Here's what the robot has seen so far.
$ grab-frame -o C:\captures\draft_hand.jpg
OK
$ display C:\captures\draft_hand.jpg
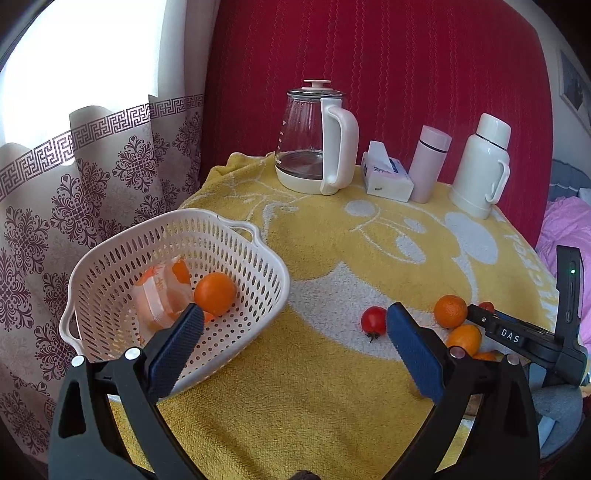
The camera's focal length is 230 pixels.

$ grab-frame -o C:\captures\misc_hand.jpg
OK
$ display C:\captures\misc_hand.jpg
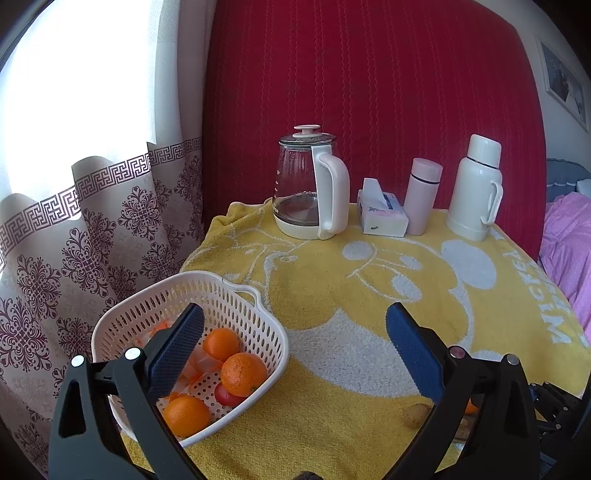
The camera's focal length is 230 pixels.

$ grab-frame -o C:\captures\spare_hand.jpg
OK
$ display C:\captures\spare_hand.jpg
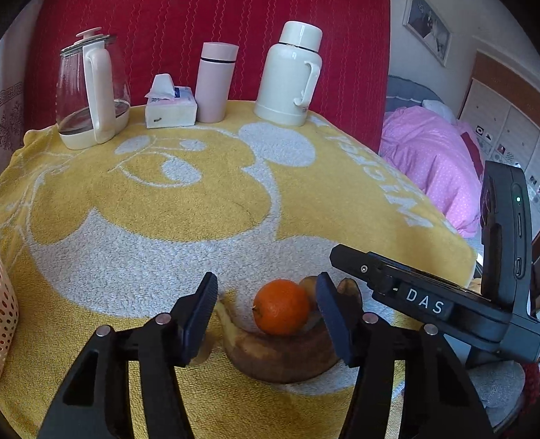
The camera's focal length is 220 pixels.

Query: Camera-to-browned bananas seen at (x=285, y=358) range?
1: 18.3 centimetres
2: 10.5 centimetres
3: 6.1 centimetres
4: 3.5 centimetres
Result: 2
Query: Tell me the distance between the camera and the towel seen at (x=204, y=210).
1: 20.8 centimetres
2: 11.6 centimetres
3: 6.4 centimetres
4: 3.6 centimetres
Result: 1
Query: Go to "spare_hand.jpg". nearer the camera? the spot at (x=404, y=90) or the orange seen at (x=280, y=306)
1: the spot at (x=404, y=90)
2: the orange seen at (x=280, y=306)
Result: 2
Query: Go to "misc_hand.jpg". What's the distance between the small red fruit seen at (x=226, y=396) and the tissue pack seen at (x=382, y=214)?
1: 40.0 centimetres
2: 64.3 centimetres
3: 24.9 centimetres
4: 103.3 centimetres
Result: 1
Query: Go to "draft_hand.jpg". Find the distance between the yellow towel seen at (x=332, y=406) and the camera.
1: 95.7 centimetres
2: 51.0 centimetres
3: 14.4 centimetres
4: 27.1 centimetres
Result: 3
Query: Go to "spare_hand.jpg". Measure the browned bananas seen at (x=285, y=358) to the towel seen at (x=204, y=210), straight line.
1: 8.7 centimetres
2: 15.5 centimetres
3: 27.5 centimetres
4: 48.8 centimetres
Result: 2
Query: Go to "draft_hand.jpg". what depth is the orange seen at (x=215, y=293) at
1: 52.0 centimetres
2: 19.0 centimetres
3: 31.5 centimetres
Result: 2
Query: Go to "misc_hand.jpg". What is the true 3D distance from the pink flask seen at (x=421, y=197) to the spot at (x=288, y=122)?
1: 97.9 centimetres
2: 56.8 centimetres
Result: 2
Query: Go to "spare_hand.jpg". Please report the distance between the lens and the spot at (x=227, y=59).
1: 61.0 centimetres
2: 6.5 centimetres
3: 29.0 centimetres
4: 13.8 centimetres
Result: 3
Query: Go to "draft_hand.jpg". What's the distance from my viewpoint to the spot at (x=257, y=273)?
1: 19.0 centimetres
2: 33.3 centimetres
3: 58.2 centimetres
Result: 1
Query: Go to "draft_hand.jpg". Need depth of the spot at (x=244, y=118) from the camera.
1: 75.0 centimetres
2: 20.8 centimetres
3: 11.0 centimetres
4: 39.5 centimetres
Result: 1
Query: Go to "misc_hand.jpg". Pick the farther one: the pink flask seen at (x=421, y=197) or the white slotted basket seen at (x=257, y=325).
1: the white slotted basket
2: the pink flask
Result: 2
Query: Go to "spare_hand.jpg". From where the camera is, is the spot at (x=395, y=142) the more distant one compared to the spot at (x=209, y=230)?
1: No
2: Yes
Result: 2
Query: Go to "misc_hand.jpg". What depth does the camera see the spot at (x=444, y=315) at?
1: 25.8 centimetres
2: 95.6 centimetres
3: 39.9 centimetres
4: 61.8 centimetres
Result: 1
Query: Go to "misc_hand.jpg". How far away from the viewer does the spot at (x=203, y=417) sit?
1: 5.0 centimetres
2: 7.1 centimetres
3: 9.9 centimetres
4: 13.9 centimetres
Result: 4
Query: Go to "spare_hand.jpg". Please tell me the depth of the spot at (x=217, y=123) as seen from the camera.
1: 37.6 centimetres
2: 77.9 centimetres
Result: 1
